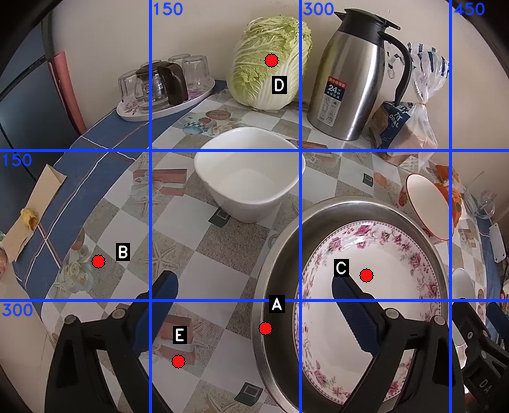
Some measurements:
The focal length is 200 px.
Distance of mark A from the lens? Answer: 12.0 centimetres
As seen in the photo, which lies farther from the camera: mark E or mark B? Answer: mark B
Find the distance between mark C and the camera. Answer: 17.3 centimetres
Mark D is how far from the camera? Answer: 24.4 centimetres
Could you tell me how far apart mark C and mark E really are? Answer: 20.9 centimetres
